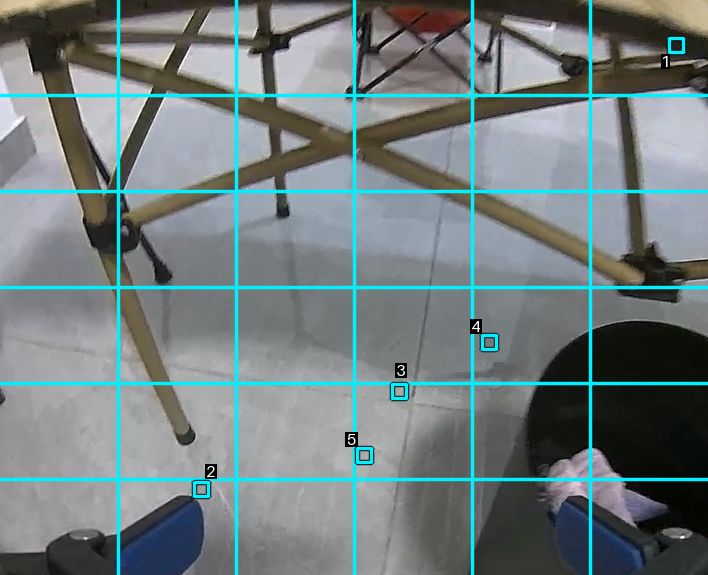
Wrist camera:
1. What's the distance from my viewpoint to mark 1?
18.2 centimeters
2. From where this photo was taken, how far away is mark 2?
56.9 centimeters
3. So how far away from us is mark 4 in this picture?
71.1 centimeters
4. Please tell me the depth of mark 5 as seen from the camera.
59.8 centimeters
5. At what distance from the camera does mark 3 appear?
65.9 centimeters
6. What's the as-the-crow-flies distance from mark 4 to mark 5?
23.1 centimeters
